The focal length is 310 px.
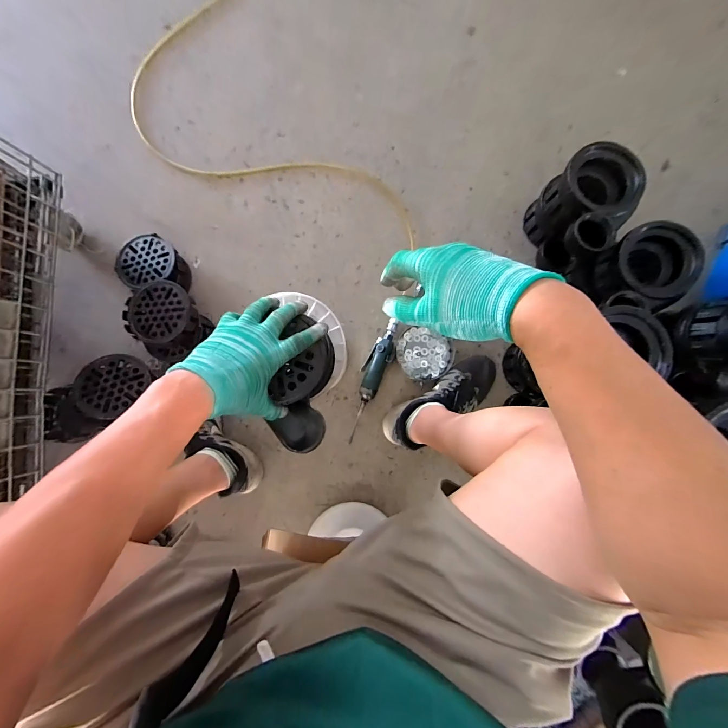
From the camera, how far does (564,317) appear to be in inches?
8.34

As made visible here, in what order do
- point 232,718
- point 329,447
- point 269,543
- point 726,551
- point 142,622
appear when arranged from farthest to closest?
point 329,447, point 269,543, point 142,622, point 232,718, point 726,551

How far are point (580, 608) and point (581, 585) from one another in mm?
19

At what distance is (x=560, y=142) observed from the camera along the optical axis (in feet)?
2.49

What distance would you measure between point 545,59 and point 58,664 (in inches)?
52.42

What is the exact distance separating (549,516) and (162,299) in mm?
754

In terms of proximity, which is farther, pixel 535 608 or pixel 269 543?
pixel 269 543

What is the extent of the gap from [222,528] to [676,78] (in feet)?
4.99

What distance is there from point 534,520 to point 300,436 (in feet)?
1.08

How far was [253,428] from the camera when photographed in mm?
746

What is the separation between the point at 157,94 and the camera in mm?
766

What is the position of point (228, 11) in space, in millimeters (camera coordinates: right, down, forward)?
(-334, -872, 778)

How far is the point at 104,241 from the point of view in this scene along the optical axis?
2.414 feet

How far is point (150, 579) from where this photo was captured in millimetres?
341

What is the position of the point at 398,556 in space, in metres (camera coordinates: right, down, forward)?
(0.042, 0.232, 0.380)

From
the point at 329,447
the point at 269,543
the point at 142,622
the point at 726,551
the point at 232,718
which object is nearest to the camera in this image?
the point at 726,551

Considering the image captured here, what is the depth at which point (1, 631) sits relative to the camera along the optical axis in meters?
0.20

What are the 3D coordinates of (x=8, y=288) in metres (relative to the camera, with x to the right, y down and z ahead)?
(-0.652, -0.138, 0.577)

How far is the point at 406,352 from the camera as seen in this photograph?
0.75 meters

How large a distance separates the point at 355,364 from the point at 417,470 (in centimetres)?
29.1

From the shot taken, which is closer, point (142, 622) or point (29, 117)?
point (142, 622)

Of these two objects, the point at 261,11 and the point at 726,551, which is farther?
the point at 261,11

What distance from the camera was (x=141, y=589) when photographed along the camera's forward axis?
0.33 meters
